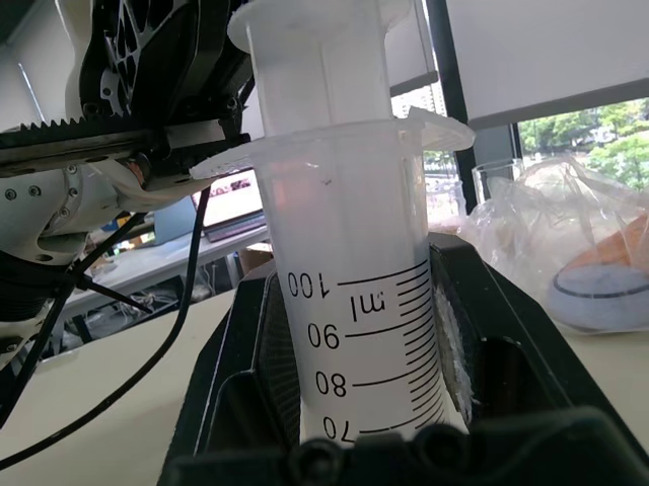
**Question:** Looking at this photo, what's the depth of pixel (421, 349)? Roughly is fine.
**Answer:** 8 centimetres

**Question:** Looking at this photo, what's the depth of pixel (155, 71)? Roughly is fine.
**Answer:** 10 centimetres

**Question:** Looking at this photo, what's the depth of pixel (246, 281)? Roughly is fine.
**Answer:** 8 centimetres

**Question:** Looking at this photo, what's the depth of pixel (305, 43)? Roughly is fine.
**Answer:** 7 centimetres

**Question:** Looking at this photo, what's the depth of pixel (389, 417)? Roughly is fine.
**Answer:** 8 centimetres

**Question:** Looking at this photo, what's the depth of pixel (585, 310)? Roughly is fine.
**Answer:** 31 centimetres

